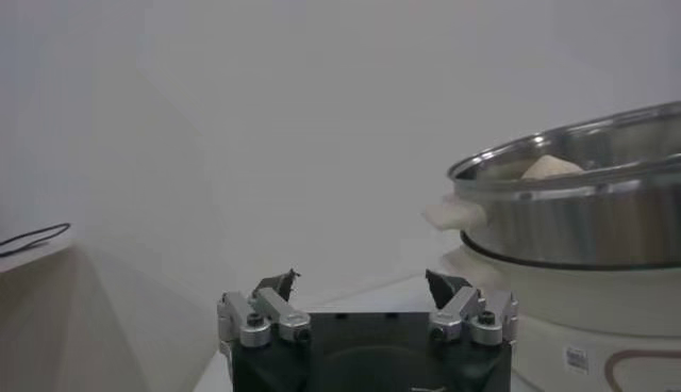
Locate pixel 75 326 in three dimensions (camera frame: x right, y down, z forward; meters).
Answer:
(-0.532, 0.256, 0.690)

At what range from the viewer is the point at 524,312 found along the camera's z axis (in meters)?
0.321

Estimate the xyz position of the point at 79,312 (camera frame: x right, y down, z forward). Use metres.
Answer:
(-0.519, 0.227, 0.684)

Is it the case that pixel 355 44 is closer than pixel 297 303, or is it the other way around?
pixel 355 44

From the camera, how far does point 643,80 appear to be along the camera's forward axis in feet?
2.020

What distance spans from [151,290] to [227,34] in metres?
0.496

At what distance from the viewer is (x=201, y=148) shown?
62.6cm

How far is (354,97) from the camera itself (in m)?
0.617

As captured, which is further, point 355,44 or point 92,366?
point 92,366

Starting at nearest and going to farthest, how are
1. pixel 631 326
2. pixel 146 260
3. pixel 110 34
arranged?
1. pixel 631 326
2. pixel 110 34
3. pixel 146 260

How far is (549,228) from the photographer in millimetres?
270

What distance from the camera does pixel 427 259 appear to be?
2.227 feet

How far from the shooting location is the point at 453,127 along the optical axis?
0.632 m

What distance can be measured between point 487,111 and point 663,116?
268 millimetres

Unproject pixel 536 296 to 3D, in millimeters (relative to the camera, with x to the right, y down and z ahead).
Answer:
(168, 85, 299)

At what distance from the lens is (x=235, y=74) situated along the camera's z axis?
0.603 metres

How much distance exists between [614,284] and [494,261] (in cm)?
9.2

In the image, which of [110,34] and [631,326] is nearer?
[631,326]

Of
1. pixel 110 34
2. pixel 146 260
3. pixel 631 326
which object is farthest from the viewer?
pixel 146 260

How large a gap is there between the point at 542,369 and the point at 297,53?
556 mm

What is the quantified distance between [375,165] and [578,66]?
0.397 metres

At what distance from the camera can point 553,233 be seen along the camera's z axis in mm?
268

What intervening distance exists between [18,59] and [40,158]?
0.547ft
